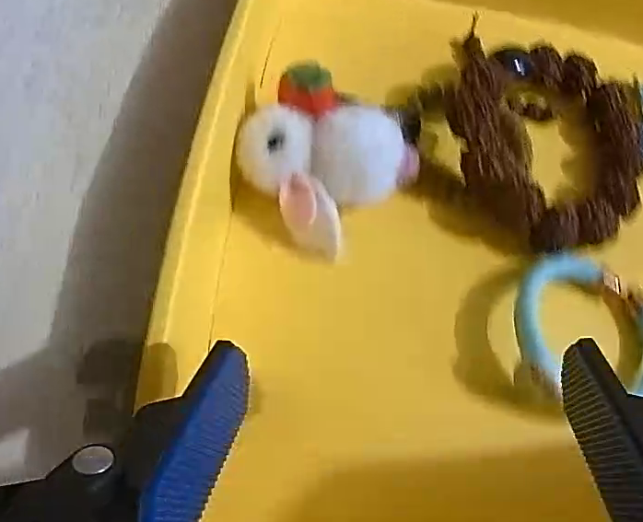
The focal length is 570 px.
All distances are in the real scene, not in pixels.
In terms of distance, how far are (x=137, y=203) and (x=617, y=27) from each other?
245 mm

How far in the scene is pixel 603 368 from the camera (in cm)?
9.6

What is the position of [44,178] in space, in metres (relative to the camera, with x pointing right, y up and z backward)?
(-0.106, 0.029, -0.197)

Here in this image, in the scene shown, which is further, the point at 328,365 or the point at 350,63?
the point at 350,63

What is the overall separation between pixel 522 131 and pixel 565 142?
27mm

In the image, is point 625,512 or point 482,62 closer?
point 625,512

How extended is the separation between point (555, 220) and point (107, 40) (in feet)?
0.63

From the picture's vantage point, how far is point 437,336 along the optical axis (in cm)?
19.2

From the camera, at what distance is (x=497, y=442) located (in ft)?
0.59

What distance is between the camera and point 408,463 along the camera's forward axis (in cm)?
17.7

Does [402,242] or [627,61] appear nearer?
[402,242]

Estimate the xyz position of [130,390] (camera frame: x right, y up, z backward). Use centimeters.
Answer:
(-6.4, -4.4, -17.9)

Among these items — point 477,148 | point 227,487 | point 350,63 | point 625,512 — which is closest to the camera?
point 625,512

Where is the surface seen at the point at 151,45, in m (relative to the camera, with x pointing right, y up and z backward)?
(-0.072, 0.086, -0.215)

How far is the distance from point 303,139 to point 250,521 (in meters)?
0.12

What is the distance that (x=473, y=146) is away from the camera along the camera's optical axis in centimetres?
19.3

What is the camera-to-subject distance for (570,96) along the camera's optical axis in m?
0.23

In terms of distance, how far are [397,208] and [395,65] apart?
0.07m

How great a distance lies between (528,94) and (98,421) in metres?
0.21

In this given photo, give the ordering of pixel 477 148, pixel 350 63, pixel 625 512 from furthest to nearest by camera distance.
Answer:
1. pixel 350 63
2. pixel 477 148
3. pixel 625 512

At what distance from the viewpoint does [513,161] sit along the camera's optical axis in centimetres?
19.4

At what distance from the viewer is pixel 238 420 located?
4.47 inches

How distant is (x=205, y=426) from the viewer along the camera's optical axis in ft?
0.32
